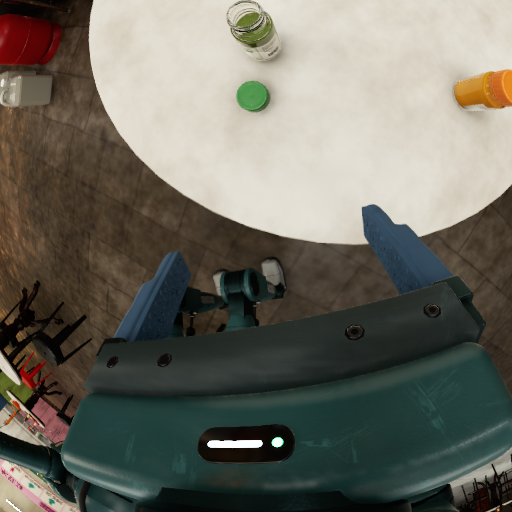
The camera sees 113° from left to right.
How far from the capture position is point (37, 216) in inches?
57.30

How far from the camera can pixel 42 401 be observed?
3.70 m

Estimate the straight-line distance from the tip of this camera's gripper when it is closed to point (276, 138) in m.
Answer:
0.20

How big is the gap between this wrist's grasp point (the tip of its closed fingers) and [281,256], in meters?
1.05

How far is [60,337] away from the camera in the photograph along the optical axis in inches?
60.70

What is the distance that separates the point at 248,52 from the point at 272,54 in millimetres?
29

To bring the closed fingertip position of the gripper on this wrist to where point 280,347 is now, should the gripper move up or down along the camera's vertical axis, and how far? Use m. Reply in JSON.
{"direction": "down", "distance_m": 0.030}

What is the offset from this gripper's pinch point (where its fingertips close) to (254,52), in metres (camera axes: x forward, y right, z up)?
(0.068, -0.010, 0.211)

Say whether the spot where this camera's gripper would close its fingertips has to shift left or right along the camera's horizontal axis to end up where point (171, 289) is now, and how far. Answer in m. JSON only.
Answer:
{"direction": "left", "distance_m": 0.055}

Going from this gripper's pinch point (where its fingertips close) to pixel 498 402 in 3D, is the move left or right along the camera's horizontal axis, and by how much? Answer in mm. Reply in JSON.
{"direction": "right", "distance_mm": 36}

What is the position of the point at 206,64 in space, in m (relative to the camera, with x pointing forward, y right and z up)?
(0.267, -0.064, 0.246)

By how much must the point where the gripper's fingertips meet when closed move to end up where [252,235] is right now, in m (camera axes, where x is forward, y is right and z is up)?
(1.032, -0.025, 0.086)

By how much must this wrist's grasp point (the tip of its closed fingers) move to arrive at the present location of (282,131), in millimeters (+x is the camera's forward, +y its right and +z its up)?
(139, 24, 144)

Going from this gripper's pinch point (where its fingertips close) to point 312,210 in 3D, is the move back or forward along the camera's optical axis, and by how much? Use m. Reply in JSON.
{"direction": "forward", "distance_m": 0.176}

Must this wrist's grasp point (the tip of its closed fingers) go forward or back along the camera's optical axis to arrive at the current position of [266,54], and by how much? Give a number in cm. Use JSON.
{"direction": "forward", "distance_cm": 7.7}

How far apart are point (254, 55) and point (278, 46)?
0.03 metres

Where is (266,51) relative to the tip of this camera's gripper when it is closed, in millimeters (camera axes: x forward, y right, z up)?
(69, 3, 213)

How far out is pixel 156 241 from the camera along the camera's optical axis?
4.296ft

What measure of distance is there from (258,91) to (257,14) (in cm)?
9.4

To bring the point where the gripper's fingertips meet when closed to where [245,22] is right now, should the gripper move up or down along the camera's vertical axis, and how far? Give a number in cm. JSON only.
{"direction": "up", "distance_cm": 22.5}
